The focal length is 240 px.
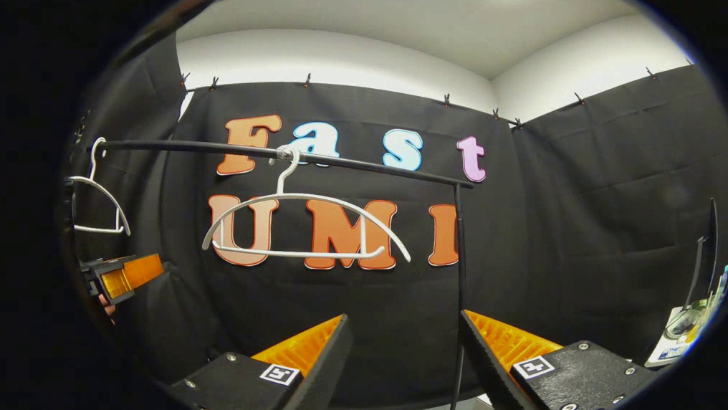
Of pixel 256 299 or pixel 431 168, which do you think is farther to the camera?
pixel 431 168

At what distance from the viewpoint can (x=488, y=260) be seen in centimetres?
104.8

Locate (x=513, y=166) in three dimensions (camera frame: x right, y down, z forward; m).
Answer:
(0.951, -0.290, 1.232)

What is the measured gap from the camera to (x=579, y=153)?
81.5 centimetres

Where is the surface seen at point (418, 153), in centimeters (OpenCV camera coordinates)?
(26.9, -29.7, 109.9)

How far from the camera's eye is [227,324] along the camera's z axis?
2.524 feet

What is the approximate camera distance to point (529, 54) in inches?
56.65

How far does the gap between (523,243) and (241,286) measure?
1.51 m

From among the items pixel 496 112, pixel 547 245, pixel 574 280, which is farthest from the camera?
pixel 496 112

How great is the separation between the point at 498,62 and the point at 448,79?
2.306 ft

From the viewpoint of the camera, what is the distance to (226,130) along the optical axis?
0.93m

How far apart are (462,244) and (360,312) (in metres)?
0.62

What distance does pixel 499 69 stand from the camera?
190.0 centimetres

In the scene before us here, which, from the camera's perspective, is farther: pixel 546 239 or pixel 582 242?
pixel 546 239

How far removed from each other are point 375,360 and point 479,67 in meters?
3.17

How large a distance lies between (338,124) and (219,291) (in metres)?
1.03

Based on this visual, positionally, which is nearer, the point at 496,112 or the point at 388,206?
the point at 388,206

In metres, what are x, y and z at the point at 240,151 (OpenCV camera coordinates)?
(-0.220, -0.105, 0.352)

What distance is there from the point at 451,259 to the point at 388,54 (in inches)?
84.14

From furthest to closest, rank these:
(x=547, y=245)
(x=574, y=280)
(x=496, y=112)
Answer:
(x=496, y=112) > (x=547, y=245) > (x=574, y=280)

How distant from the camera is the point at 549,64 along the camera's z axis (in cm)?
124.3

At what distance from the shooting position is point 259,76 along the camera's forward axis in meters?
1.48

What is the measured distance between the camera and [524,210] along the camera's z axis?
1.18 m
